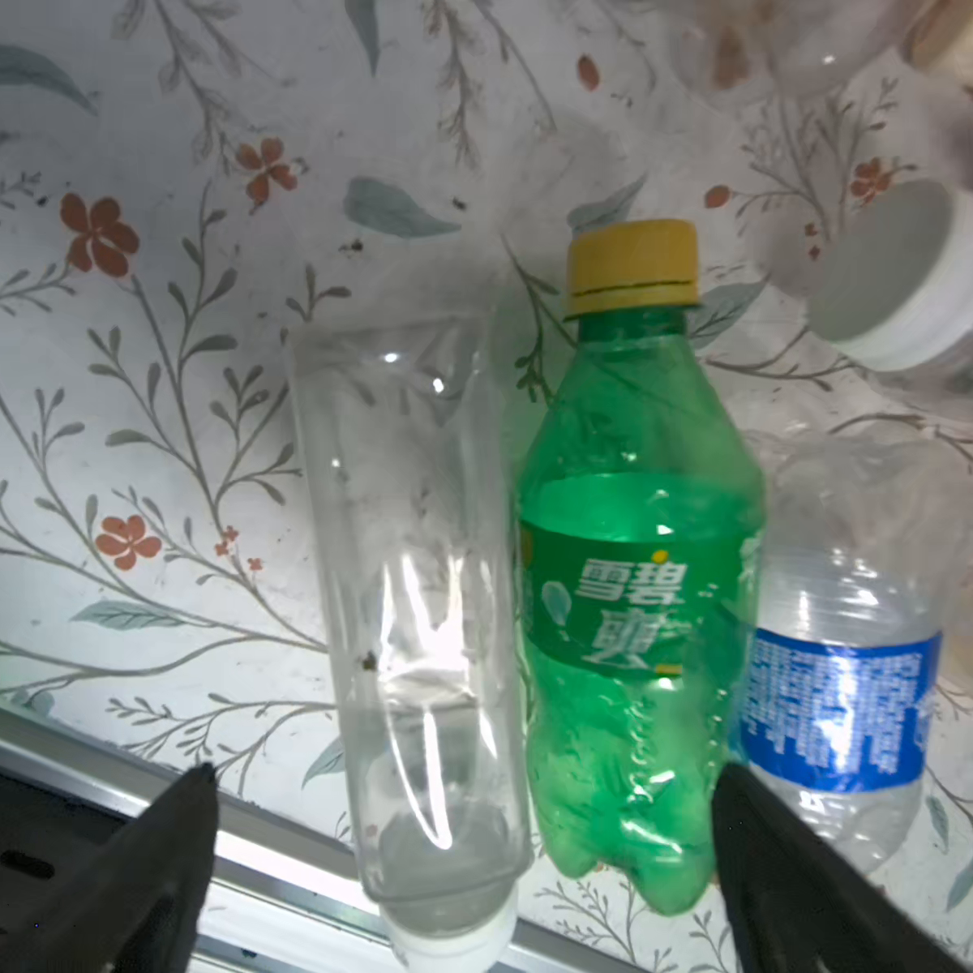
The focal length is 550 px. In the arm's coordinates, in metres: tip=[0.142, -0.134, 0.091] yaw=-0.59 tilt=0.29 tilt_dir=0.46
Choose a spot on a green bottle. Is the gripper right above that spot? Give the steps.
Green bottle: at (642, 481)
Where the gripper would land: (418, 599)
Error right in the picture ≈ 0.045 m
Error up in the picture ≈ 0.046 m
Picture right, in the arm's axes = (cos(yaw), sin(yaw)) = (cos(-0.59), sin(-0.59)) = (0.831, -0.556)
Picture up, in the arm's axes = (-sin(yaw), cos(yaw)) = (0.556, 0.831)
Move = error right × picture right + error up × picture up = 0.045 × (0.831, -0.556) + 0.046 × (0.556, 0.831) = (0.063, 0.013) m
New position = tip + move = (0.142, -0.134) + (0.063, 0.013) = (0.205, -0.121) m
Distance to move = √(0.063² + 0.013²) = 0.064 m
Lined up (within 0.02 m)? 0.064 ≥ 0.02, so no
